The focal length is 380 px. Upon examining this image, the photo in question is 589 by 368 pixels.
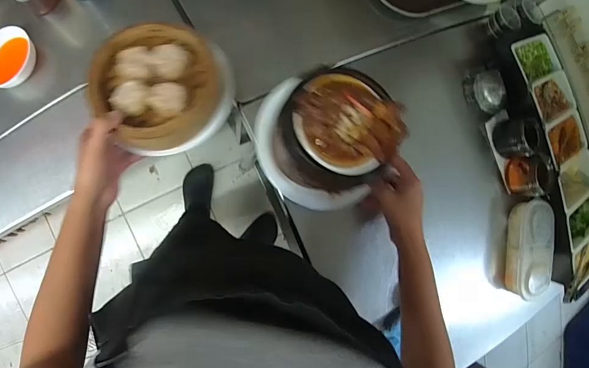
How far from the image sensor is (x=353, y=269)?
54.7cm

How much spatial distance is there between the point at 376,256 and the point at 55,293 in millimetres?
445

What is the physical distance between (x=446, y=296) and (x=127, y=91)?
1.880 feet

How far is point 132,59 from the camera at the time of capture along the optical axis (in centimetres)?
41.4

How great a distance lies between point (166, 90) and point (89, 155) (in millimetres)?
120

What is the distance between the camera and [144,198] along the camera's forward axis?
125.6 cm

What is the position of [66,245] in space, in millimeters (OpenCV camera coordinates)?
(-252, 67, 357)

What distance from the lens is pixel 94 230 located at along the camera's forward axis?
15.11 inches

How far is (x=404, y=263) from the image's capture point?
46.3cm

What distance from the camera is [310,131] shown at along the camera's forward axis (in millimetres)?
415

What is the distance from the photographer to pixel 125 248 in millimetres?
1254

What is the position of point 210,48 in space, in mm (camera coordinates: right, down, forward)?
(-98, -174, 449)

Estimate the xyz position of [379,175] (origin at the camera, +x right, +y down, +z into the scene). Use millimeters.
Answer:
(124, -14, 530)

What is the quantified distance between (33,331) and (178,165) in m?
0.996

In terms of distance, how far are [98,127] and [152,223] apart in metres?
0.950

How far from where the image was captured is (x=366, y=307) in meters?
0.550

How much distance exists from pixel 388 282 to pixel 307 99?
0.315 metres

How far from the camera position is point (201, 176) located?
124.8cm
